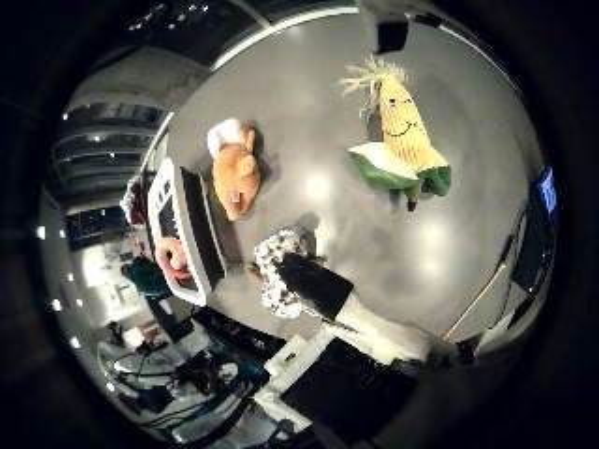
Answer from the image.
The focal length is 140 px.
camera proximity pixel (184,135) vs pixel (412,240) ... pixel (412,240)
camera-to-pixel (219,150) distance (m) ... 0.229
viewer distance to pixel (414,189) (m) ... 0.145
